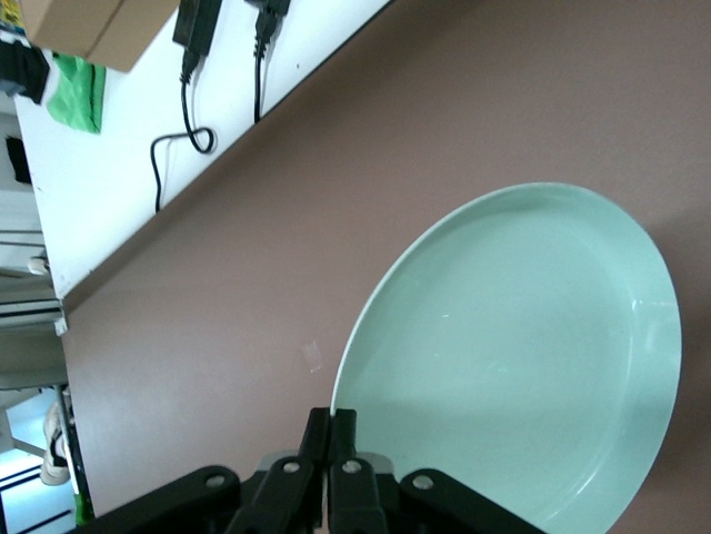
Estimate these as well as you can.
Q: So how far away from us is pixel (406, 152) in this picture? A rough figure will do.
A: About 0.39 m.
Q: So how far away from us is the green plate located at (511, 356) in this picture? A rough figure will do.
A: About 0.19 m.
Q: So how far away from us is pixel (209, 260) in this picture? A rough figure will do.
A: About 0.57 m.
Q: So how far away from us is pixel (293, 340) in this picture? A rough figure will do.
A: About 0.49 m.
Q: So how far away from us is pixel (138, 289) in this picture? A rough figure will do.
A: About 0.69 m.
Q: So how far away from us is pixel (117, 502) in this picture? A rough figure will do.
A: About 0.78 m.
